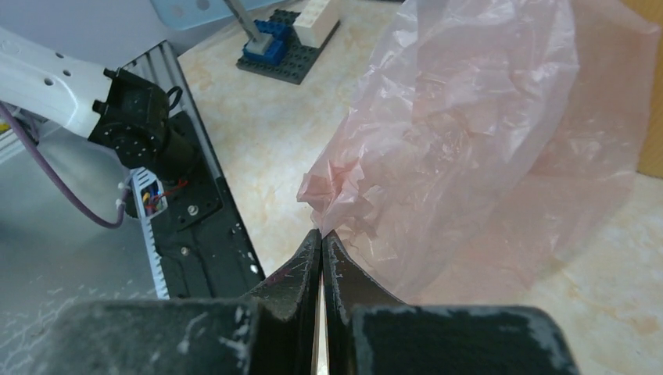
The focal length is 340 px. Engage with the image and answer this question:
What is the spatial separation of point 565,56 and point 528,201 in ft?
0.68

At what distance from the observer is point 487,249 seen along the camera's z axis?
1.072ft

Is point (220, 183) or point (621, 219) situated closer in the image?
point (621, 219)

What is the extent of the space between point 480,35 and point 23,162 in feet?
2.53

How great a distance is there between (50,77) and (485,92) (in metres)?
0.38

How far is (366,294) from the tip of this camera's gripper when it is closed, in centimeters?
7.0

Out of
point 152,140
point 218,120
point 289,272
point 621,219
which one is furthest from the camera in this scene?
point 218,120

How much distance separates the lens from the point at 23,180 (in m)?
0.58

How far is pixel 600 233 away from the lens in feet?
1.01

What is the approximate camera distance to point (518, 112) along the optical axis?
158 mm

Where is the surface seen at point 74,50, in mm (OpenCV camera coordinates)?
(-448, -243, 581)

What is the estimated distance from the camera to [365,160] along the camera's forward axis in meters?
0.15

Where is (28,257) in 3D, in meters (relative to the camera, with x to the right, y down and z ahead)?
(-0.451, 0.101, 0.497)

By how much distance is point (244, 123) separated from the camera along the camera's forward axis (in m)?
0.49

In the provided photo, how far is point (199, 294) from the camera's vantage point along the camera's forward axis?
39.1 centimetres

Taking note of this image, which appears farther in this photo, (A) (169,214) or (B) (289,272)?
(A) (169,214)

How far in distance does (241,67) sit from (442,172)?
1.533 ft

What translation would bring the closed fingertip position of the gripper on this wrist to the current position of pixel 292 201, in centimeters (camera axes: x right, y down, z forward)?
(-4.4, -0.6, 26.7)

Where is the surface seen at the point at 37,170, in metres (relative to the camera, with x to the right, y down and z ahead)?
(-0.515, -0.033, 0.584)

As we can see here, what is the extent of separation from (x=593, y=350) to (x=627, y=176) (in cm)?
16.2

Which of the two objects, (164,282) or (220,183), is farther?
(220,183)

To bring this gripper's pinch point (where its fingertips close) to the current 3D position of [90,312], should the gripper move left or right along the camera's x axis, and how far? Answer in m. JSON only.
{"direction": "left", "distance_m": 0.020}

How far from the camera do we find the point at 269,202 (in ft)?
1.40

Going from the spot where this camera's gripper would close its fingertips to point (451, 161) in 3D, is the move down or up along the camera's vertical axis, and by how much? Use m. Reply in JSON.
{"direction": "up", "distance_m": 0.034}

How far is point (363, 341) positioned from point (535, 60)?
0.17 meters

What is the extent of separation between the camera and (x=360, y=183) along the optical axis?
0.15 m

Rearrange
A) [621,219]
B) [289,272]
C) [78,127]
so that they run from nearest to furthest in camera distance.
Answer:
[289,272]
[621,219]
[78,127]
